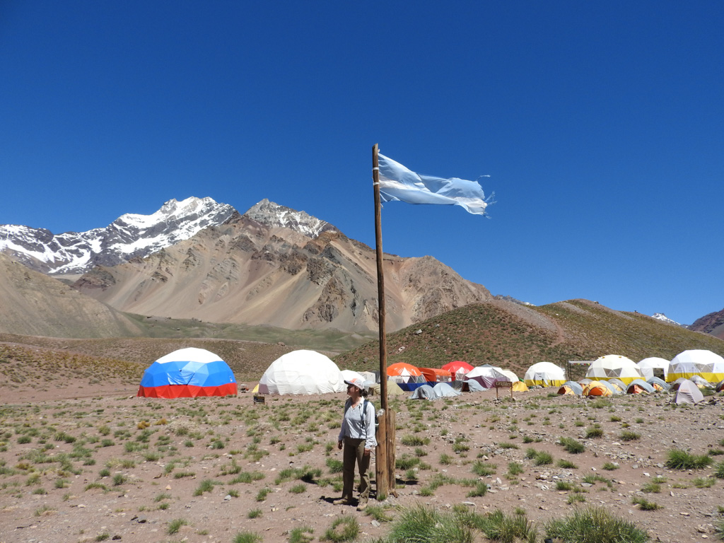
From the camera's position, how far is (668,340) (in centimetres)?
6394

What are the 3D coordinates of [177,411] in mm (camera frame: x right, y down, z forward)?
(-8508, 6458, 21594)

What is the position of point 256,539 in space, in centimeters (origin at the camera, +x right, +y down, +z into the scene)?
(-151, 384, 671)

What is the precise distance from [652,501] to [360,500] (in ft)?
15.2

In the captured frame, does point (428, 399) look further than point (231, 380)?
No

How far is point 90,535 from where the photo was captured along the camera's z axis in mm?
7184

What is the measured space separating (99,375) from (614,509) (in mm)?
47345

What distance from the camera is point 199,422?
1828 centimetres

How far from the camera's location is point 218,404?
81.6ft

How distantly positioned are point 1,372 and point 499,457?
42.8 meters

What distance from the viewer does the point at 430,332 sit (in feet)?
204

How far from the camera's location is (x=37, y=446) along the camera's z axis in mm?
14008

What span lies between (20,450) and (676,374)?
4503cm

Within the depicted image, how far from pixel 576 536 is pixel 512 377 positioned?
3578cm

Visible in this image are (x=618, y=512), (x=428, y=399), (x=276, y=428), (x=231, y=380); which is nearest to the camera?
(x=618, y=512)

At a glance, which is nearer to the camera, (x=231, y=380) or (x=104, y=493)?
(x=104, y=493)

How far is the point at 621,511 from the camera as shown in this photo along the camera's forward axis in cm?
702

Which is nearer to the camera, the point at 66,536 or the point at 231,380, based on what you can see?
the point at 66,536

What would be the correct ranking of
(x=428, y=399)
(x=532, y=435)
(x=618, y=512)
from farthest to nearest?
1. (x=428, y=399)
2. (x=532, y=435)
3. (x=618, y=512)

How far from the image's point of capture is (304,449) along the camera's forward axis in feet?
42.5

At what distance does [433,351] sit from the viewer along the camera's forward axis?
2221 inches

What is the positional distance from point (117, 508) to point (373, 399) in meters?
19.9

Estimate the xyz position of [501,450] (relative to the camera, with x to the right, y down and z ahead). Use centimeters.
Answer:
(346, 442, 1162)
